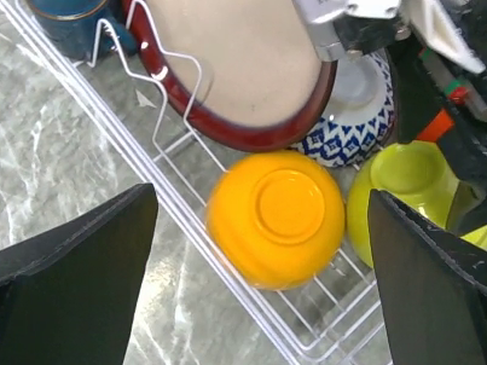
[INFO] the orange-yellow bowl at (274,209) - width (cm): 9
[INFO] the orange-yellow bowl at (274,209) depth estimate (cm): 33
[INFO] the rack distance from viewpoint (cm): 39
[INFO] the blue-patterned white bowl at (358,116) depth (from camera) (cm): 37
